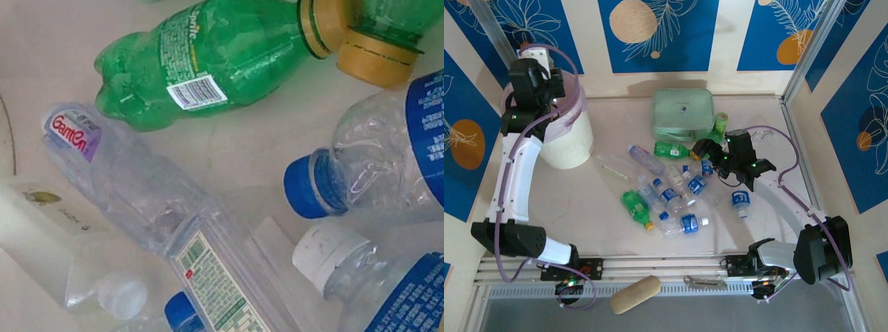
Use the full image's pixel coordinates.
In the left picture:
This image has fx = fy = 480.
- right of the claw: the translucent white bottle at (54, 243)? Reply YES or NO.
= NO
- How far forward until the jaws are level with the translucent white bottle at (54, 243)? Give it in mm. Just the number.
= 211
